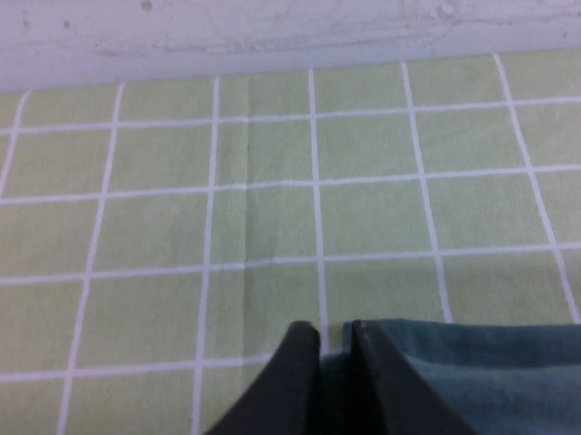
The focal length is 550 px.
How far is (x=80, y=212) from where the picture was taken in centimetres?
25.1

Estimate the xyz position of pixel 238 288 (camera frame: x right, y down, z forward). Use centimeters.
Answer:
(-2.1, 2.9, 22.4)

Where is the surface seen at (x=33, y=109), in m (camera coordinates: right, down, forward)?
(-0.131, -0.055, 0.290)

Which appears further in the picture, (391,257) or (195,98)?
(195,98)

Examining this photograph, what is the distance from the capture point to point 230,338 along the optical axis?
212mm

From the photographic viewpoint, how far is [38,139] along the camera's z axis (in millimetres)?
278

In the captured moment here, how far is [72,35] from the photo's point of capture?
272mm

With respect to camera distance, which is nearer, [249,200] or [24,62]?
[249,200]

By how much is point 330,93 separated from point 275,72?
34mm

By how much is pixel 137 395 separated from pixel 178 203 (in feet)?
0.281

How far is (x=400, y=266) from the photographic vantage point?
223 mm

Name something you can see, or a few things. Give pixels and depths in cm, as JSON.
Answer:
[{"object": "teal fabric", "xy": [540, 375], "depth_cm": 19.3}]

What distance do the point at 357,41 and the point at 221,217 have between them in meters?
0.120

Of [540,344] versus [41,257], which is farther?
[41,257]

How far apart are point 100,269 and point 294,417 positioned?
0.176 metres

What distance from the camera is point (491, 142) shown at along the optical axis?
25.3 centimetres

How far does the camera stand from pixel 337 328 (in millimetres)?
210

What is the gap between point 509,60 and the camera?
0.281 m
